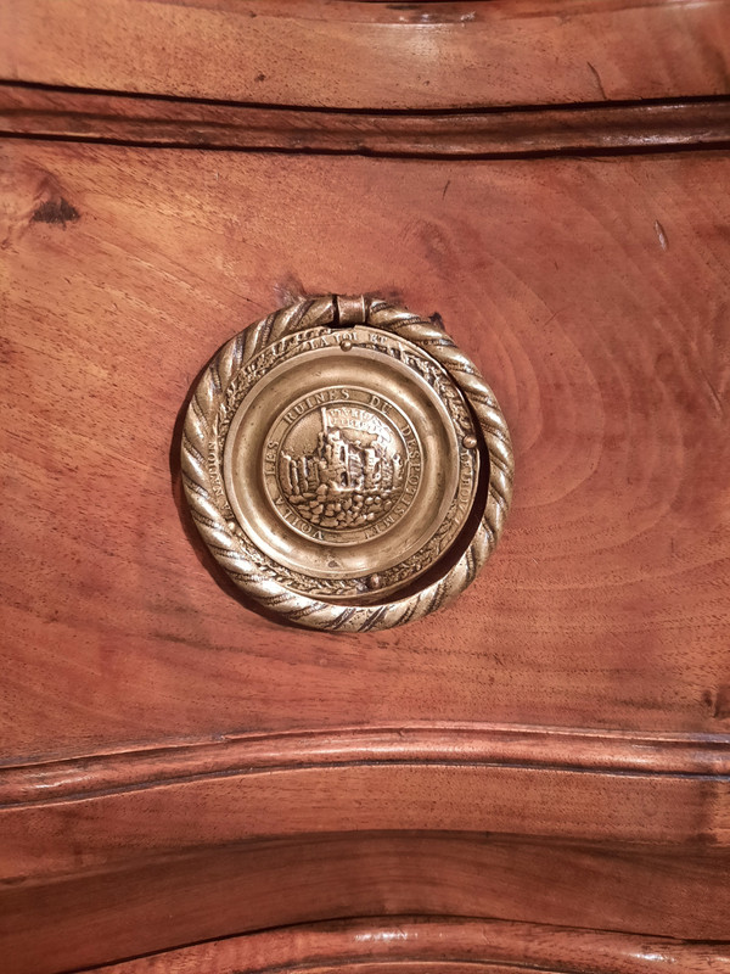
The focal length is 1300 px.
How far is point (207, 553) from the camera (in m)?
0.291
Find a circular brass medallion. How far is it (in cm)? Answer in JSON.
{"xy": [346, 463], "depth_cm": 28.2}
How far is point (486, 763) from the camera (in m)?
0.297
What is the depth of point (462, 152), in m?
0.281
